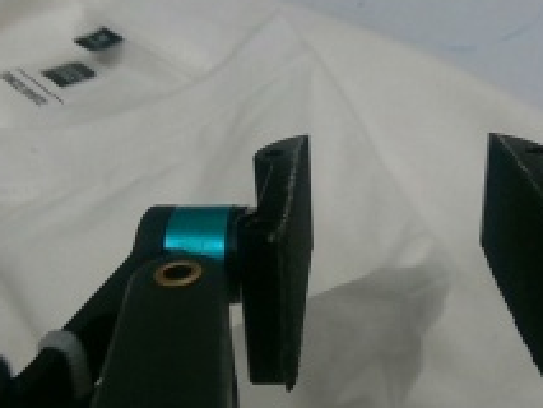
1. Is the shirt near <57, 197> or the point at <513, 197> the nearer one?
The point at <513, 197> is nearer the lens.
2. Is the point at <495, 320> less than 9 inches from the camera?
yes
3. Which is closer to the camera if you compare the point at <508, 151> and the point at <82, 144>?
The point at <508, 151> is nearer.
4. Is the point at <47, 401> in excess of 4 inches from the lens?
no
